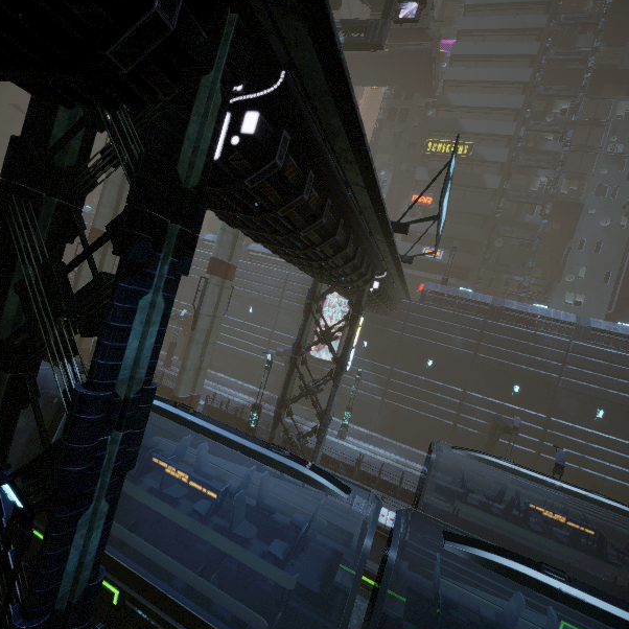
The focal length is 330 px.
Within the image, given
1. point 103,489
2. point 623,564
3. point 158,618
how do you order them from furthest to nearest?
point 623,564, point 158,618, point 103,489

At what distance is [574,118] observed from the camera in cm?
3596

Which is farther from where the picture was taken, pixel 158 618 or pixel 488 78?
pixel 488 78

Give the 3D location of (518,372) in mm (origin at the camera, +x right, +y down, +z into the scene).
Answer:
(15922, 4553, 26127)

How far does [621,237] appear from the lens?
35.4m

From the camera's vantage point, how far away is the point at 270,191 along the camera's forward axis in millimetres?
6388

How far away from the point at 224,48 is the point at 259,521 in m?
9.36

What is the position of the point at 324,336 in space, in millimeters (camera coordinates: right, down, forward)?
(515, 1185, 17313)

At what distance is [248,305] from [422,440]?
20.7 meters

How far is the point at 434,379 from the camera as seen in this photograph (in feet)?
93.1

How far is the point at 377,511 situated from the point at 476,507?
653cm

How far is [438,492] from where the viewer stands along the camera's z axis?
12739 millimetres

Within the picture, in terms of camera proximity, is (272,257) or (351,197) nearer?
(351,197)

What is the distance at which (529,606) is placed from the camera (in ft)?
33.7

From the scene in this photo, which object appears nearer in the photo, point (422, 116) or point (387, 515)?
point (387, 515)

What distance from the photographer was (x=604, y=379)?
2440 centimetres

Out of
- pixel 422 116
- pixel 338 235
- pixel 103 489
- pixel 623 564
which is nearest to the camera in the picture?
pixel 103 489

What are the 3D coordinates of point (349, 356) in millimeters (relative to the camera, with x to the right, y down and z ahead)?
(1868, 2280, 17820)

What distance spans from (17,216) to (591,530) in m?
16.0

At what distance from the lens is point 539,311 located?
87.6 feet

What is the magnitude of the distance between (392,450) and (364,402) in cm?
505

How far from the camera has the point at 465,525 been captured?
1325 centimetres

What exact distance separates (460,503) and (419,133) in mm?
44144
